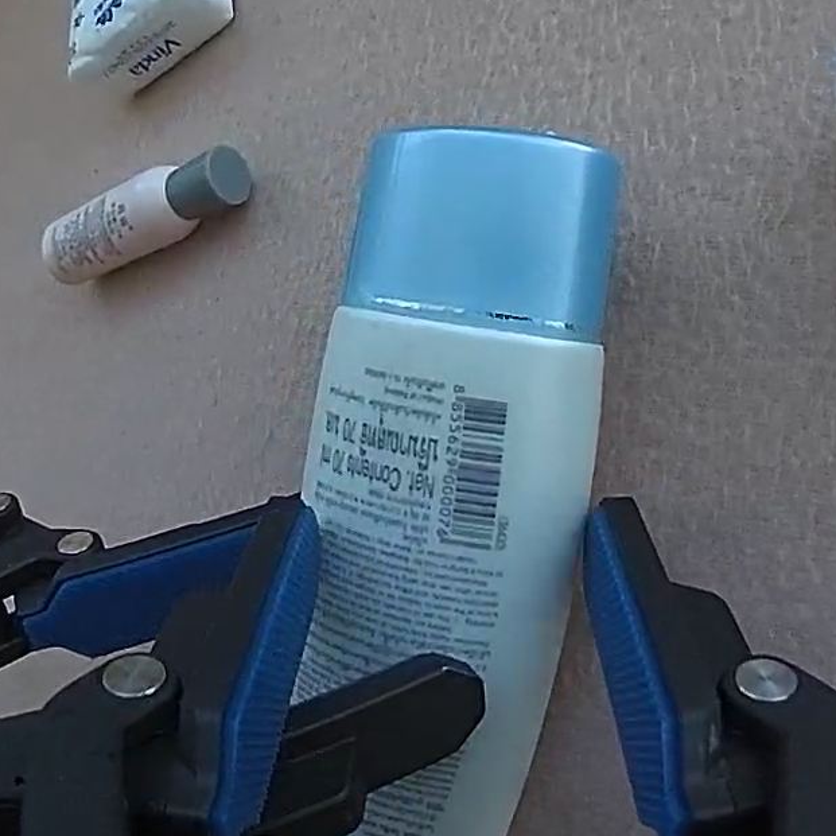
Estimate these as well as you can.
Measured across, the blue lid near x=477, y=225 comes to 38 mm.
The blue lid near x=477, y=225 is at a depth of 115 mm.
